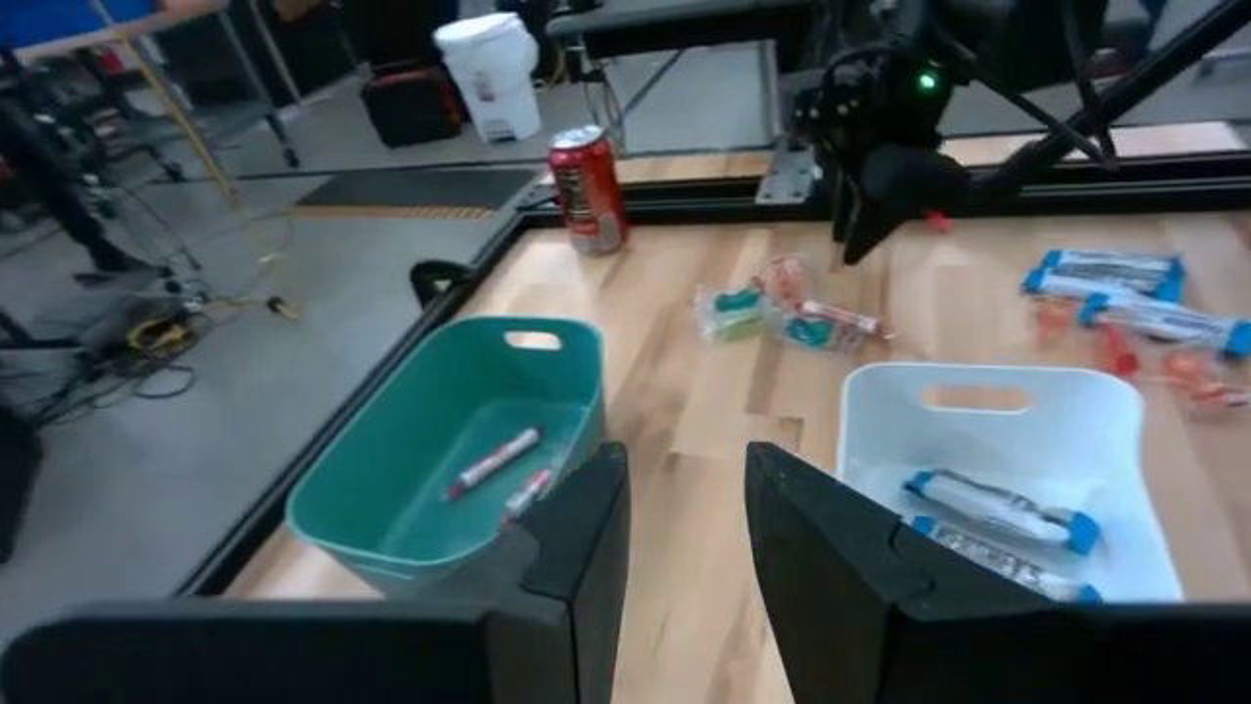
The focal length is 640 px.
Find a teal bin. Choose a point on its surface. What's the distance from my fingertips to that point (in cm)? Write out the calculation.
Where the fingertips would meet: at (689, 468), depth ≈ 11.0 cm
Teal bin: at (483, 384), depth ≈ 50.8 cm
Ahead = object depth - fingertip depth = 50.8 - 11.0 = 39.8 cm
Right of the fingertips ≈ -12.8 cm
Down from the fingertips ≈ 0.2 cm
Total distance = √(ahead² + right² + down²) = √(39.8² + (-12.8)² + 0.2²) = 41.8 cm
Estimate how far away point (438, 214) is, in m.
3.193
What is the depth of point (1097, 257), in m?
0.500
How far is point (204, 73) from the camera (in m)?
3.999
